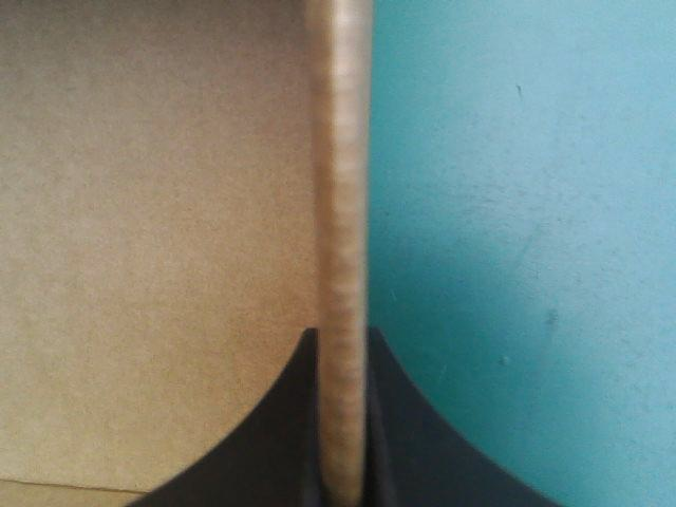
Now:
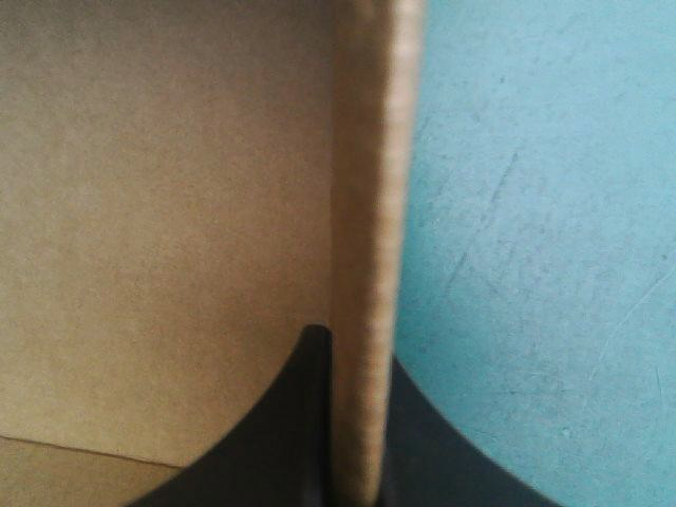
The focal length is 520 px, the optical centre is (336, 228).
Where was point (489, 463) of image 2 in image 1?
on the gripper
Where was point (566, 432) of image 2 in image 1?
hidden
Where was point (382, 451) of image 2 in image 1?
on the gripper
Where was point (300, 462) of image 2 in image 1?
on the gripper
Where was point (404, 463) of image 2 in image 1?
on the gripper
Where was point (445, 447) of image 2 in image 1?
on the gripper
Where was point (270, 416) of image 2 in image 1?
on the gripper
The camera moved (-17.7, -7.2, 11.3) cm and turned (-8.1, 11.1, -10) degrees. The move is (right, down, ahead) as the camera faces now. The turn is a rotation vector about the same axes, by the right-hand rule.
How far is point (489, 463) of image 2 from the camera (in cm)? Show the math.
In image 1: it moves with the camera, so can't triangulate
Depth by eye ~ 7.0 cm
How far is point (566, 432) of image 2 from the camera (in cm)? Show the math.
In image 1: hidden, so can't triangulate
Depth by eye ~ 23.5 cm
